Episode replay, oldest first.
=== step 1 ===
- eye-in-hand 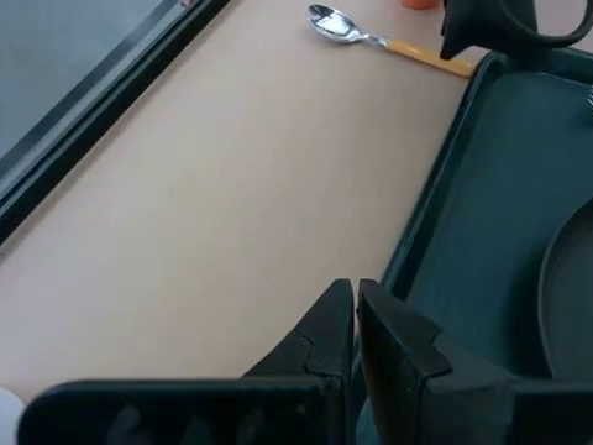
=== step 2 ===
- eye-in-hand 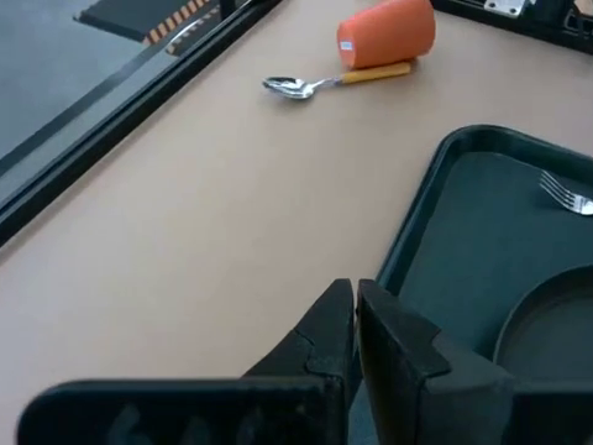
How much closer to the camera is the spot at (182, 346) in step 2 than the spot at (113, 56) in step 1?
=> 1589 mm
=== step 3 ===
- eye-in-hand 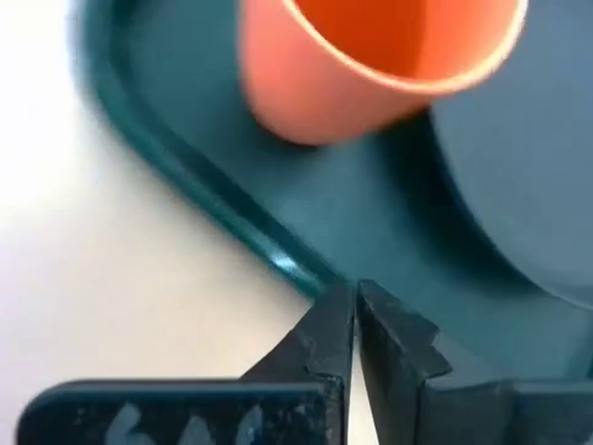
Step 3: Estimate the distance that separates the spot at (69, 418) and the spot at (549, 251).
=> Around 237 mm
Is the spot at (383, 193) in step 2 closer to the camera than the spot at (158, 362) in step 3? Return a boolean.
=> False
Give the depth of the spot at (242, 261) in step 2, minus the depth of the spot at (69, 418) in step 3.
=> 310 mm
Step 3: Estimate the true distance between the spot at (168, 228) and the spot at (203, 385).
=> Around 143 mm
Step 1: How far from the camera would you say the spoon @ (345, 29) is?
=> Around 431 mm
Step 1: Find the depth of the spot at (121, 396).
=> Around 36 mm
